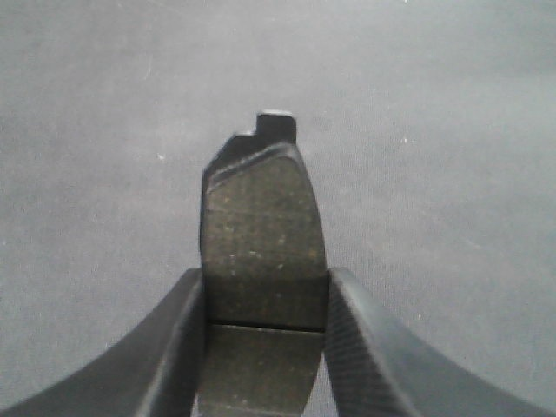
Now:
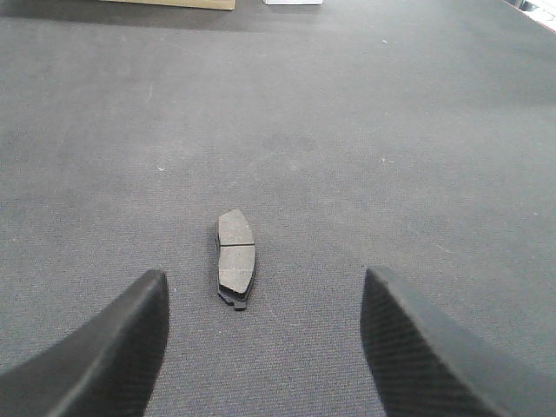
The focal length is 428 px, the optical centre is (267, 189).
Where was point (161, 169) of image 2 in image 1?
[161, 157]
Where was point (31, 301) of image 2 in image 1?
[24, 313]
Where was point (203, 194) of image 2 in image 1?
hidden
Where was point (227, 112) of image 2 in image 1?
[233, 88]
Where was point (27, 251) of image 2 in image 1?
[19, 256]
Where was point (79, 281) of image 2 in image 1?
[75, 289]
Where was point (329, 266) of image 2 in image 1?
[347, 267]
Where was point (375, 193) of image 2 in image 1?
[397, 180]
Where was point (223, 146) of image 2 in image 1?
[229, 128]
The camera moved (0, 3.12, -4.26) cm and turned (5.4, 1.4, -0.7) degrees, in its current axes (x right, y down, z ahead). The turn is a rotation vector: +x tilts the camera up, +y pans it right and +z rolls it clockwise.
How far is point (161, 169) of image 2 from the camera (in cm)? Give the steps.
Match in image 1: (161, 157)
Lens distortion: small
Corrected for the turn = (161, 157) rotated by (-5.4, -1.4, 0.7) degrees = (150, 196)
Shift in y = 196 - 169 = 27 px
Pixels from centre = 196 - 189 = 7 px
Depth = (focal length × move down - pixels from centre × move ahead) / shift = (428 × 3.12 - 7 × (-4.26)) / 27 = (1335.36 - (-29.82)) / 27 = 1365.18 / 27 = 50.6 cm
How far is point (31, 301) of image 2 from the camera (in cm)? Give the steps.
Match in image 1: (24, 313)
Lens distortion: small
Corrected for the turn = (24, 313) rotated by (-5.4, -1.4, 0.7) degrees = (0, 357)
Shift in y = 357 - 301 = 56 px
Pixels from centre = 357 - 189 = 168 px
Depth = (focal length × move down - pixels from centre × move ahead) / shift = (428 × 3.12 - 168 × (-4.26)) / 56 = (1335.36 - (-715.68)) / 56 = 2051.04 / 56 = 36.6 cm
